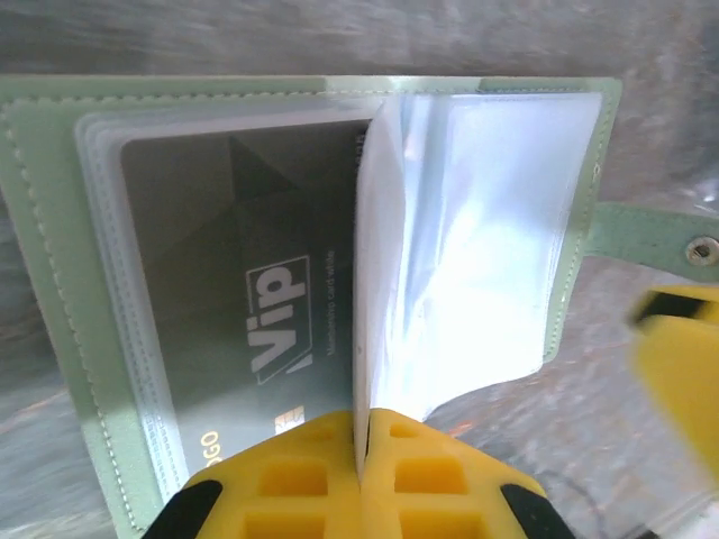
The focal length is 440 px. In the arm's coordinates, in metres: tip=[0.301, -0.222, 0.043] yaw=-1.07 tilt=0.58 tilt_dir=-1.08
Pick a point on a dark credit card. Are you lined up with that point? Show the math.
Dark credit card: pixel (253, 292)
Spot straight below the gripper: (310, 376)
Error right in the picture ≈ -0.012 m
Error up in the picture ≈ 0.027 m
Picture right, in the arm's axes = (cos(yaw), sin(yaw)) = (cos(-1.07), sin(-1.07)) = (0.480, -0.877)
Picture up, in the arm's axes = (-sin(yaw), cos(yaw)) = (0.877, 0.480)
Move = error right · picture right + error up · picture up = -0.012 · (0.480, -0.877) + 0.027 · (0.877, 0.480) = (0.018, 0.023) m
Target = tip + move = (0.301, -0.222) + (0.018, 0.023) = (0.319, -0.199) m
Length of the move = √(0.018² + 0.023²) = 0.029 m
Lined up (within 0.02 m)? 0.029 ≥ 0.02, so no
